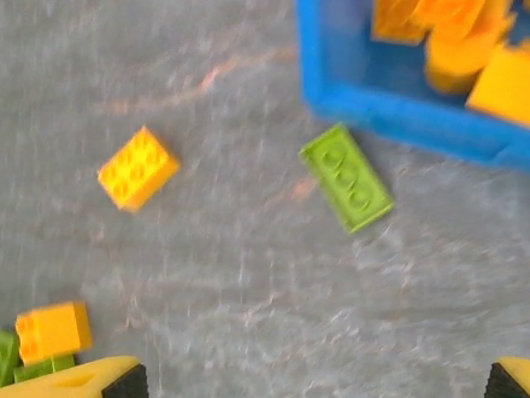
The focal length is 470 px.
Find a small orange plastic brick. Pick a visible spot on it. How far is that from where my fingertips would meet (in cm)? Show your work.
Where the fingertips would meet: at (317, 378), depth ≈ 9.3 cm
Small orange plastic brick: at (54, 331), depth ≈ 31.3 cm
Forward = object depth - fingertip depth = 31.3 - 9.3 = 22.0 cm
Right of the fingertips ≈ -17.5 cm
Down from the fingertips ≈ 5.2 cm
Straight-line distance = sqrt(forward^2 + right^2 + down^2) = sqrt(22.0^2 + (-17.5)^2 + 5.2^2) = 28.6 cm
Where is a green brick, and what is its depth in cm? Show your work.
Pixel: (360, 199)
Opposite edges: (318, 138), (373, 220)
Size in the image = sqrt((373 - 318)^2 + (220 - 138)^2) = 99 px
Real size ≈ 6.4 cm
Depth = focal length * real size / size in the image = 470 * 6.4 / 99 = 30.4 cm
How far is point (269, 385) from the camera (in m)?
0.29
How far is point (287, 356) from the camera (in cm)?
29.5
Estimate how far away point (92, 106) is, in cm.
36.9
